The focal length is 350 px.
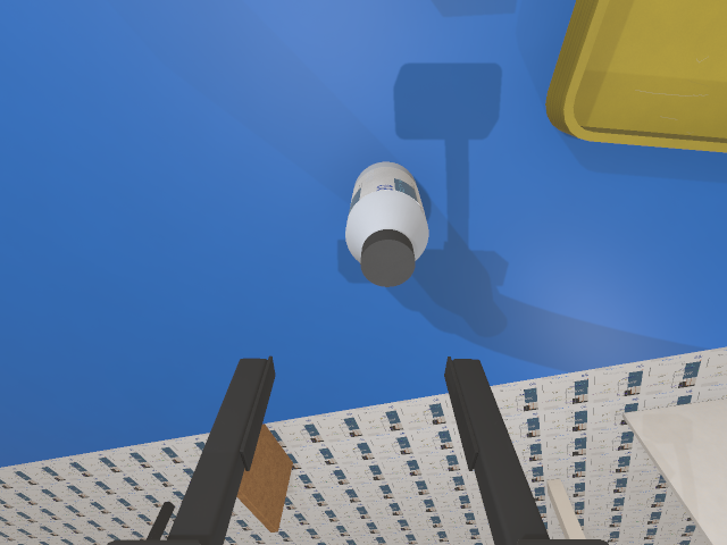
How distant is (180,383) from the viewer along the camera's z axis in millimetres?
422

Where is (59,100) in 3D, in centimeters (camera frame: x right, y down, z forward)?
(-22.7, -12.9, 25.9)

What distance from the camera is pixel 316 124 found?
0.855 ft

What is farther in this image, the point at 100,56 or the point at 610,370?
the point at 610,370

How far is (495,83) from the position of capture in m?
0.242

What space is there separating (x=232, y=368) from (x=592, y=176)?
1.325 feet

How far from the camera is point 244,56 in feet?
0.785

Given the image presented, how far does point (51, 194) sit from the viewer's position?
0.299 m

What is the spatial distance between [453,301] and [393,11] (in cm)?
23.9

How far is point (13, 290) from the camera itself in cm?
35.6

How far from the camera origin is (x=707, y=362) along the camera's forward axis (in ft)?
5.155

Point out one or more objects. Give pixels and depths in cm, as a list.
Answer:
- bottle (386, 224): 19.6 cm

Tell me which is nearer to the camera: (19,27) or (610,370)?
(19,27)

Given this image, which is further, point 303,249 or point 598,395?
point 598,395

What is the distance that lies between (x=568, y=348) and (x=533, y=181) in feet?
0.640

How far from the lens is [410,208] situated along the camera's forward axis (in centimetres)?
20.5

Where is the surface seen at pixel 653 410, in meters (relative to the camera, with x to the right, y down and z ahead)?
(1.451, 0.690, 1.735)

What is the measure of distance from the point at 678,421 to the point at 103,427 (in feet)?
7.430
